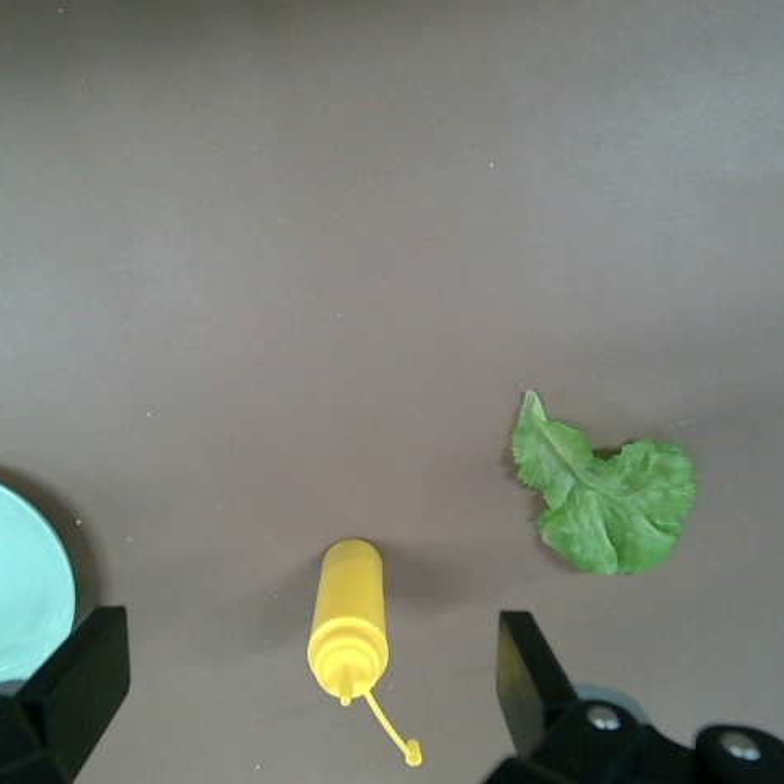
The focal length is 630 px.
To be in line with the lettuce leaf, the fingertips should slide twenty-one centimetres right.
To line the gripper up with the yellow squeeze bottle, it should move one centimetre right and ten centimetres down.
The forward offset of the lettuce leaf from the gripper's fingertips along the gripper's axis is thirty-two centimetres.
